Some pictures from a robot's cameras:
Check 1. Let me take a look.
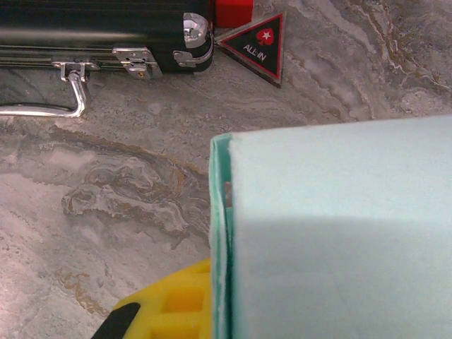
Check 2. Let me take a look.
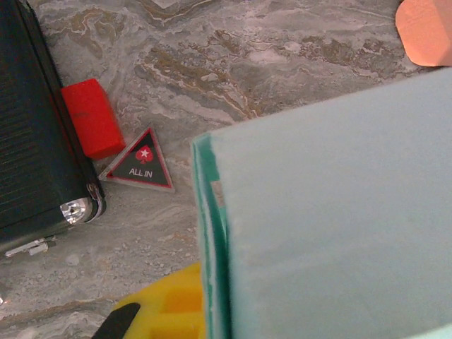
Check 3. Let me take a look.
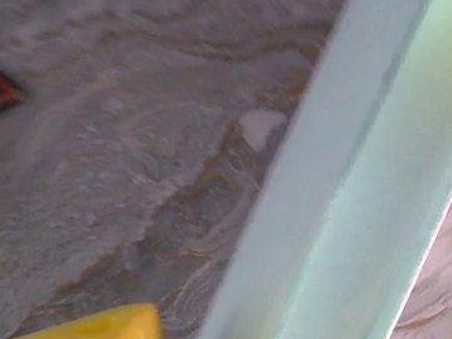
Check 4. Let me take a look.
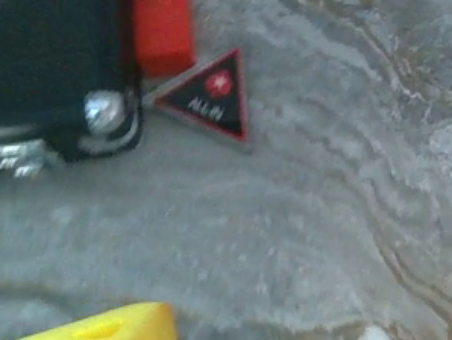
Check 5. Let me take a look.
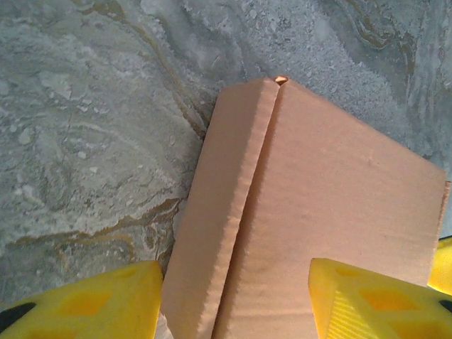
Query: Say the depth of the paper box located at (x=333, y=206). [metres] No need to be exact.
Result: 0.11 m.
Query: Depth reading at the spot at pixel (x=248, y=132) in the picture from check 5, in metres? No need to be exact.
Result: 0.09 m.
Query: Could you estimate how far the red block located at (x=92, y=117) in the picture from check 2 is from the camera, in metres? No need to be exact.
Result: 0.23 m.
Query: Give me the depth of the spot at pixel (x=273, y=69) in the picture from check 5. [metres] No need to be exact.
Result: 0.14 m.
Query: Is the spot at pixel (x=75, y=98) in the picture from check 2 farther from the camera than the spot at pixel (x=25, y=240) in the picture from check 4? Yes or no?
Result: No.
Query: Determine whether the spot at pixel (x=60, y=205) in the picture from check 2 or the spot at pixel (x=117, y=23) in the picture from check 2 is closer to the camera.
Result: The spot at pixel (x=60, y=205) in the picture from check 2.
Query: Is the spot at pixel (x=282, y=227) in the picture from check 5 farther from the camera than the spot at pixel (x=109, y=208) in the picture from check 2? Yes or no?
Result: No.
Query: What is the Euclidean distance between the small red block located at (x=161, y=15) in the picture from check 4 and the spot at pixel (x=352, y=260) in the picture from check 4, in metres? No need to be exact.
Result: 0.17 m.
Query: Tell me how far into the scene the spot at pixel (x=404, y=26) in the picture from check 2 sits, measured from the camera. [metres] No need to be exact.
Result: 0.30 m.
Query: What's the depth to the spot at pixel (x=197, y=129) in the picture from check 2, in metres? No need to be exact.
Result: 0.27 m.
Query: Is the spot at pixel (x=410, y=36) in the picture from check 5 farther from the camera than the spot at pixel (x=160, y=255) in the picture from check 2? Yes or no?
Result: No.
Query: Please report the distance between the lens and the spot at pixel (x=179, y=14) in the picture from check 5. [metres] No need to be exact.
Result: 0.12 m.
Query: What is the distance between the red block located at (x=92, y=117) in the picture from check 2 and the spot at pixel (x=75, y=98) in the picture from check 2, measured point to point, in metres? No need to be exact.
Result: 0.02 m.
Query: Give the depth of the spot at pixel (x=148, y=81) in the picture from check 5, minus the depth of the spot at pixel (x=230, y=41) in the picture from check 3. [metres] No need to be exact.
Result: -0.12 m.
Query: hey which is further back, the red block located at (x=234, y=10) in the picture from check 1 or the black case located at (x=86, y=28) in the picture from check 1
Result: The red block.
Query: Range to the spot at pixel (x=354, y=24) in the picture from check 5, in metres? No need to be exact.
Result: 0.17 m.
